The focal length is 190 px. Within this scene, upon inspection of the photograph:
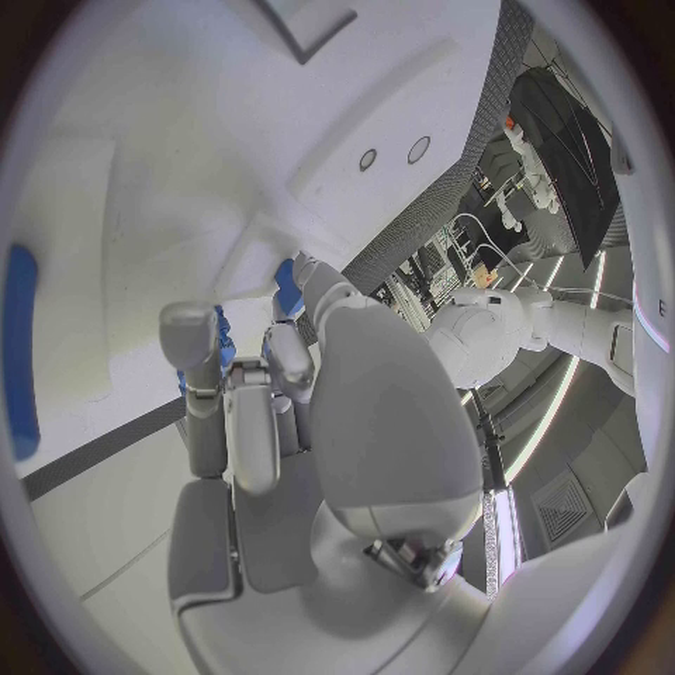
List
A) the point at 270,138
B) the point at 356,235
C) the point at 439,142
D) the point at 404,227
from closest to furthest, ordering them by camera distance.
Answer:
the point at 270,138
the point at 439,142
the point at 356,235
the point at 404,227

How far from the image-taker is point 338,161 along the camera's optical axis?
0.270ft

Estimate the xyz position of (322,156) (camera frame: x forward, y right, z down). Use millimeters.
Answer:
(77, -4, -71)

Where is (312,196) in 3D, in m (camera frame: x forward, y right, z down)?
(0.094, -0.010, -0.063)

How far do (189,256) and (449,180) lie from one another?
1.138 feet

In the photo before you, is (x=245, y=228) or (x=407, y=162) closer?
(x=245, y=228)

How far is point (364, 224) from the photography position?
169mm

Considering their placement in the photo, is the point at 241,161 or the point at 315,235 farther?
the point at 315,235

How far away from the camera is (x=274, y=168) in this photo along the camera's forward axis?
70mm

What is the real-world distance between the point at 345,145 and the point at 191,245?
0.271 feet

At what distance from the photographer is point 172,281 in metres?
0.076

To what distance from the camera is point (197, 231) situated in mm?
68

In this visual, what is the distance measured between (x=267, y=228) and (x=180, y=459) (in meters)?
1.254

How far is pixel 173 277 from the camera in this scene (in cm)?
7.5

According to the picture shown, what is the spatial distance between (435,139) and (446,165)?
79 millimetres

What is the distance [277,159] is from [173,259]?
6.0 centimetres

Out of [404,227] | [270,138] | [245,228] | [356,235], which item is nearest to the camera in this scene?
[270,138]

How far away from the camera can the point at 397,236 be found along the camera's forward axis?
302mm

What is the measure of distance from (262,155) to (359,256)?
0.707 ft

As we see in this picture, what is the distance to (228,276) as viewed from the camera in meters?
0.107

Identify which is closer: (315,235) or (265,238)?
(265,238)

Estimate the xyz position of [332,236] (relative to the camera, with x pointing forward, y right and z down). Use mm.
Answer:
(150, 1, -67)

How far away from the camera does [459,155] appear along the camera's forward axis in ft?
0.508
